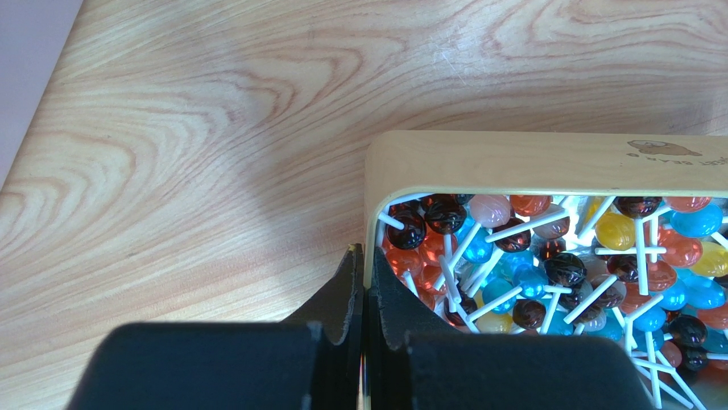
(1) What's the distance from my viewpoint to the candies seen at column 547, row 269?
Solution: About 0.165m.
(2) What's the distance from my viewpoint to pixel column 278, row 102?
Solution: About 0.148m.
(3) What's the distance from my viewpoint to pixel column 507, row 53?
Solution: About 0.151m.
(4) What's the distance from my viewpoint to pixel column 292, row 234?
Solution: About 0.175m.
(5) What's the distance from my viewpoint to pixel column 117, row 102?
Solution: About 0.140m.
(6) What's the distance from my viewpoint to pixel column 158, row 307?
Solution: About 0.183m.
